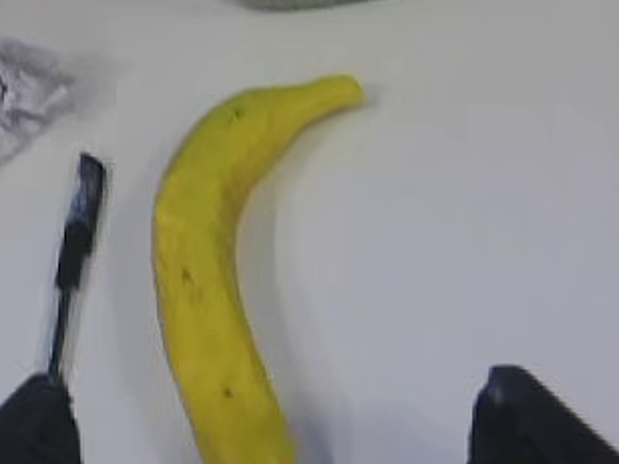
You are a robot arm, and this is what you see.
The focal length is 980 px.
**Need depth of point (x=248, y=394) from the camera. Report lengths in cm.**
34.7

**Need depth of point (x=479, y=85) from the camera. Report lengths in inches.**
17.2

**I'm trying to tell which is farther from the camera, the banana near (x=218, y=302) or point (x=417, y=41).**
point (x=417, y=41)

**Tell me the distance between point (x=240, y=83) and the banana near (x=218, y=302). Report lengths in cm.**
13.9

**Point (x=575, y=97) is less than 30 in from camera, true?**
Yes

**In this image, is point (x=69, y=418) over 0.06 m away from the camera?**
Yes

